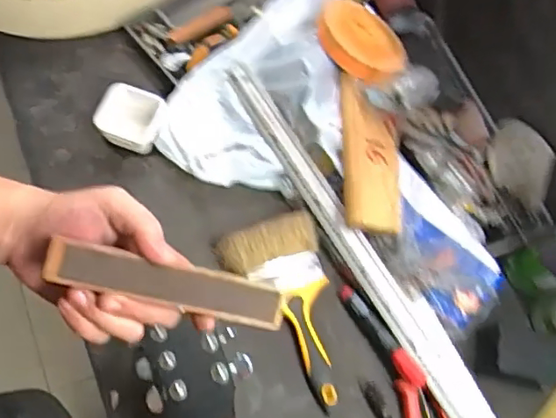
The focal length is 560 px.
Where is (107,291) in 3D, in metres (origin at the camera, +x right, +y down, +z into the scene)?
(-0.123, 0.059, 0.398)

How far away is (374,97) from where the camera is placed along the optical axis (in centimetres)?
67.6

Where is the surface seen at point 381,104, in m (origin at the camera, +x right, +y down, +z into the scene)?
(0.124, -0.126, 0.677)

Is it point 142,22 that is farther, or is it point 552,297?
point 142,22

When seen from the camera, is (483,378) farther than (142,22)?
No

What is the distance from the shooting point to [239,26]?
77.0 cm

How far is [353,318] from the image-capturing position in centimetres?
66.4

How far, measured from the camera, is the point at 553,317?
658 millimetres

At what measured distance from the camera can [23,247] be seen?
41.3cm

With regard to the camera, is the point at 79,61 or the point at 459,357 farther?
the point at 79,61

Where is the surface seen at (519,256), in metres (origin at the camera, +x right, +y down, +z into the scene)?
(0.308, 0.061, 0.722)

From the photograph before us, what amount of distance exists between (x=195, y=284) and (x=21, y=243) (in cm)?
13.5

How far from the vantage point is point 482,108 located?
746 millimetres

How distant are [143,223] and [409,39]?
0.556 m

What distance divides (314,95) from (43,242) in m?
0.372

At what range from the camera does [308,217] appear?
0.695 metres

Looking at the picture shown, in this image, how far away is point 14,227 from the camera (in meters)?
0.411

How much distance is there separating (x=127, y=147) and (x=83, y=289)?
1.137 feet

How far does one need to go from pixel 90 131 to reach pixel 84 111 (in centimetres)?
3.3

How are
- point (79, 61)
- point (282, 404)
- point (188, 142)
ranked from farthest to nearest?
1. point (79, 61)
2. point (188, 142)
3. point (282, 404)

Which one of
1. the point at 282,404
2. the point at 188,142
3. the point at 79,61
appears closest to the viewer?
the point at 282,404

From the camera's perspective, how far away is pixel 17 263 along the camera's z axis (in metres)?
0.418

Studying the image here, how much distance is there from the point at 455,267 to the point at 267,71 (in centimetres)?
33.6
